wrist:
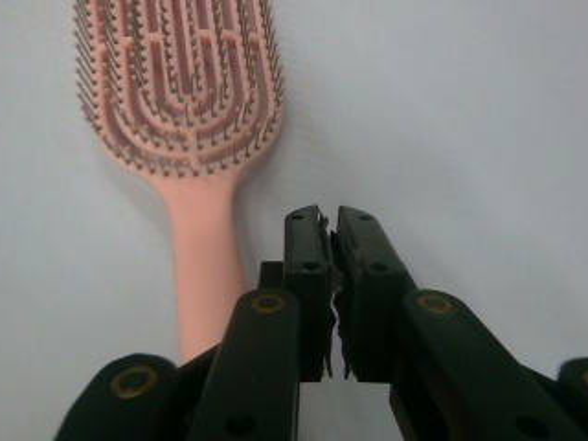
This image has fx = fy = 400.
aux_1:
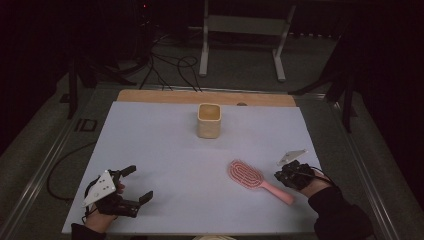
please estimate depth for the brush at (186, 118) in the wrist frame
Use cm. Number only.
14.0
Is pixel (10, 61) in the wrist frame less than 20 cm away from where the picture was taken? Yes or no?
yes
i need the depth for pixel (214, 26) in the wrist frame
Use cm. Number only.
15.3
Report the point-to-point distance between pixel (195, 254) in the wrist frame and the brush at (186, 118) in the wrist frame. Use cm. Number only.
4.9
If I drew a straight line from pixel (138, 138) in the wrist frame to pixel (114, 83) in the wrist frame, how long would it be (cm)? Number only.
2.5
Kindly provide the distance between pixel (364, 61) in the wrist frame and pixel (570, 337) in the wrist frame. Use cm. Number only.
14.2
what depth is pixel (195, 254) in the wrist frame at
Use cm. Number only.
12.6
